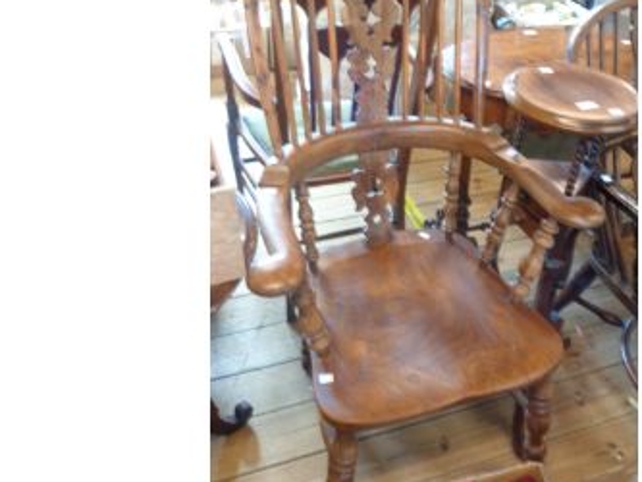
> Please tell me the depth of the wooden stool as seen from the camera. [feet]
about 5 ft
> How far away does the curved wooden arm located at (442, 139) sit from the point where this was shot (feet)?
about 5 ft
